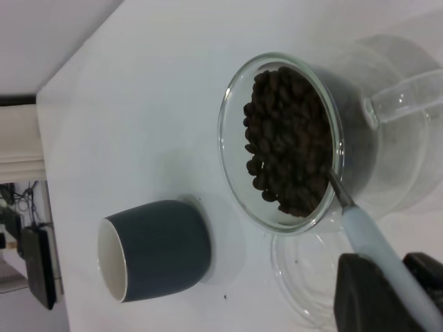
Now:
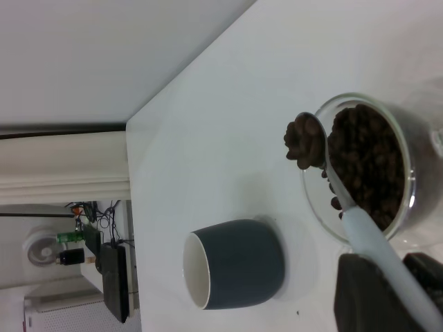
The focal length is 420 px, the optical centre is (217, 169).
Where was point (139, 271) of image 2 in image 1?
[61, 257]
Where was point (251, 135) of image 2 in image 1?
[170, 107]
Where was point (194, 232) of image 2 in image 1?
[108, 218]
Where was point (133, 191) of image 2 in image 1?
[49, 172]
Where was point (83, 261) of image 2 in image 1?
[4, 246]
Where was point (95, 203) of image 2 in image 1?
[12, 184]
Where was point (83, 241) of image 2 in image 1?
[3, 225]
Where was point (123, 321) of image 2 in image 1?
[50, 308]
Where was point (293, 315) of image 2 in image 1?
[221, 300]
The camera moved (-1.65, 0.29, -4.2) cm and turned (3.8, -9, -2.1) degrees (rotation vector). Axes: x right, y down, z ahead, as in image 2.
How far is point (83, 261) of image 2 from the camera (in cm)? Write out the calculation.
Same point in image 1: (4, 246)
Lens distortion: small
Corrected for the turn = (4, 246) rotated by (-3.8, 9, 2.1) degrees = (76, 263)
Disparity in x = 76 − 83 = -7 px, too small to triangulate
Depth ≈ 236.2 cm
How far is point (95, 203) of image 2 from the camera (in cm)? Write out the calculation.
Same point in image 1: (12, 184)
Lens distortion: small
Corrected for the turn = (12, 184) rotated by (-3.8, 9, 2.1) degrees = (87, 204)
Disparity in x = 87 − 95 = -8 px, too small to triangulate
Depth ≈ 190.1 cm
